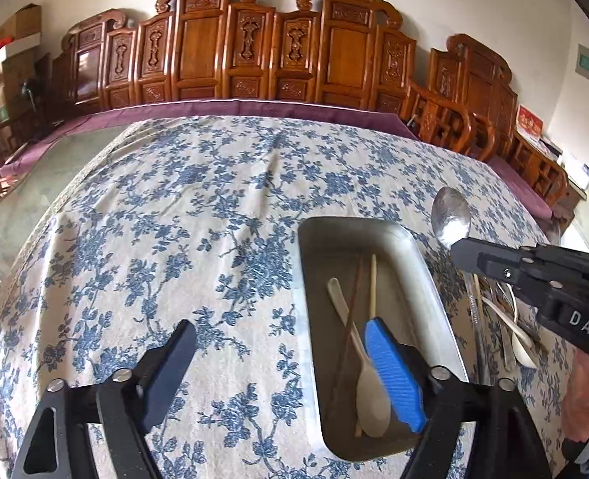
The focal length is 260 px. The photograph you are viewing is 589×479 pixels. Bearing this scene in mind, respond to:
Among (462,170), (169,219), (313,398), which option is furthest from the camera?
(462,170)

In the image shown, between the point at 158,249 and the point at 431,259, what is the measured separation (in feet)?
1.11

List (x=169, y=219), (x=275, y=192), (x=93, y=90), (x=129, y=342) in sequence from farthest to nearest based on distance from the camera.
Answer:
(x=93, y=90)
(x=275, y=192)
(x=169, y=219)
(x=129, y=342)

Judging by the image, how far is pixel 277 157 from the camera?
0.44 meters

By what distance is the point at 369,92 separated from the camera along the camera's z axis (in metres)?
1.08

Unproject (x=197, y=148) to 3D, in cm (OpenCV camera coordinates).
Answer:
(-17.9, -17.3, 44.0)

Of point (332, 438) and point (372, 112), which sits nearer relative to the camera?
point (332, 438)

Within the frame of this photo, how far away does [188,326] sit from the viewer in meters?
0.10

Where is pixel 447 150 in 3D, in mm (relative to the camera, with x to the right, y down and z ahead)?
(452, -266, 632)

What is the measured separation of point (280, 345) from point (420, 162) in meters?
0.51

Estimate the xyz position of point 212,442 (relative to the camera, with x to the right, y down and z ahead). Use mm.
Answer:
(-59, 151, 141)

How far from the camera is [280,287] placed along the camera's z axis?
251mm

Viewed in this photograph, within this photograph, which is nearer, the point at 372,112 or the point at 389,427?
the point at 389,427

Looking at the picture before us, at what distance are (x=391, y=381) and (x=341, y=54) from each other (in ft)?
4.30

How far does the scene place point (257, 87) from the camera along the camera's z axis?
3.503 feet

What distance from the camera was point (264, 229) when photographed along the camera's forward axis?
0.30 metres

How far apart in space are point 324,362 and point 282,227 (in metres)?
0.17

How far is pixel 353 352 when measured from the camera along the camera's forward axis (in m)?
0.21

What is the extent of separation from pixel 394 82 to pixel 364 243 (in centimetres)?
118.5

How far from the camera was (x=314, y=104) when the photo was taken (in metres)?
1.08

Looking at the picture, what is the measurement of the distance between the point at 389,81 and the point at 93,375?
4.695ft

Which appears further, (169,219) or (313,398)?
(169,219)

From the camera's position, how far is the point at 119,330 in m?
0.19
